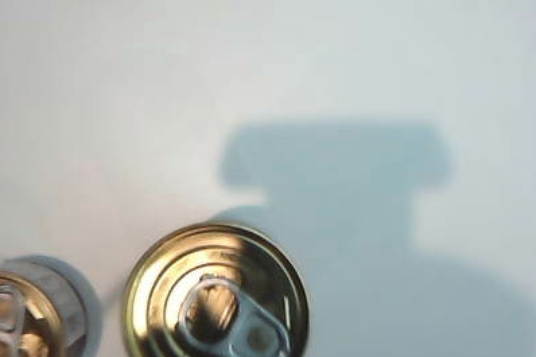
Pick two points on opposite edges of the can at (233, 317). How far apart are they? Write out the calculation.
Real size ≈ 5.2 cm
Endpoints: (123, 317), (307, 317)
Apparent size = 307 - 123 = 184 px
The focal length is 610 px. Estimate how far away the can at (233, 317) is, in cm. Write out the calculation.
Distance = focal length × real size / apparent size = 610 × 5.2 / 184 = 17.2 cm
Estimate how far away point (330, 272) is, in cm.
23.7
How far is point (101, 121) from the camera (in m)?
0.243
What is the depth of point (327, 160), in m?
0.237
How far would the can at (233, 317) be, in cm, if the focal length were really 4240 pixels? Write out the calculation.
Distance = focal length × real size / apparent size = 4240 × 5.2 / 184 = 119.8 cm
